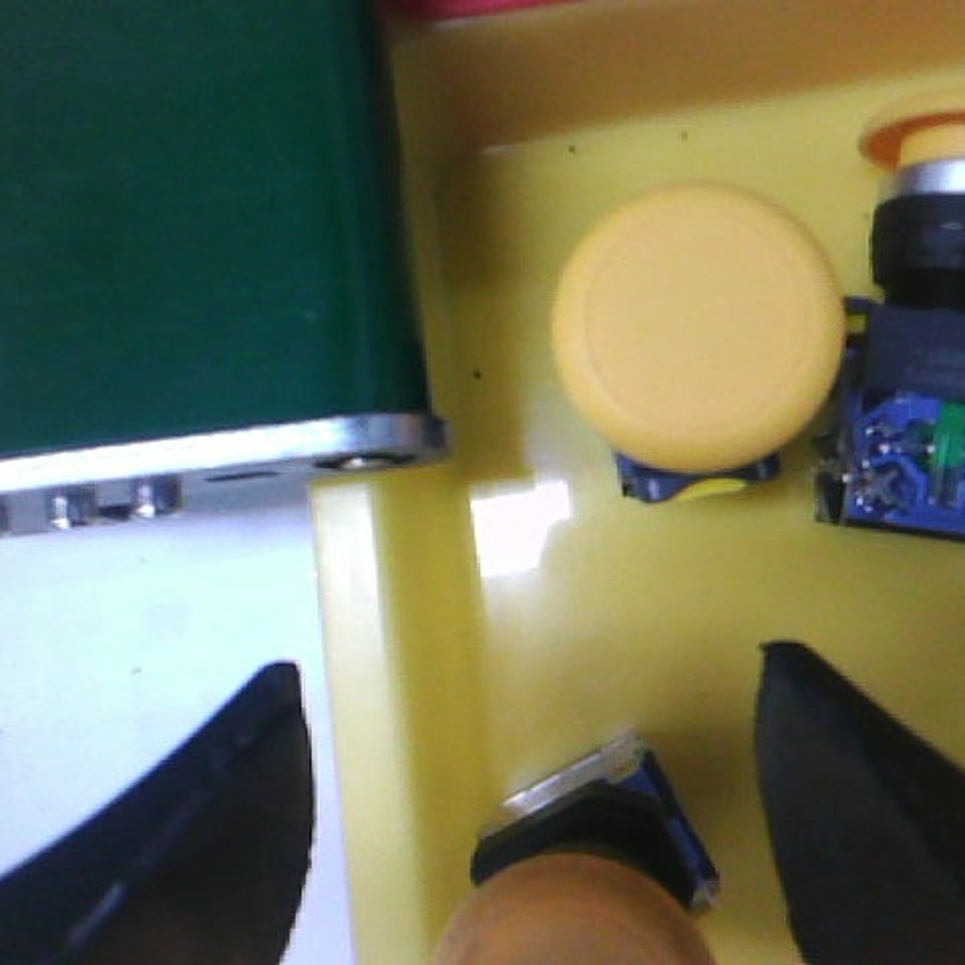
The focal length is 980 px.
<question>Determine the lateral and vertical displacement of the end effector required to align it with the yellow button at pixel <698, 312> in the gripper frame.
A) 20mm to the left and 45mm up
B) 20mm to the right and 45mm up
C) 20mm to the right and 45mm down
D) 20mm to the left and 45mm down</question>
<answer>B</answer>
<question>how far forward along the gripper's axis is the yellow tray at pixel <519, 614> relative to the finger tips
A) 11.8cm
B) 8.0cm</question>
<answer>B</answer>
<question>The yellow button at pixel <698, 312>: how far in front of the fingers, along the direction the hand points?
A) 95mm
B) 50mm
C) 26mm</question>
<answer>C</answer>
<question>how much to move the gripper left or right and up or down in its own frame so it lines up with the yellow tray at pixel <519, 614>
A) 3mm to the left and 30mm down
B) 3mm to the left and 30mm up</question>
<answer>A</answer>
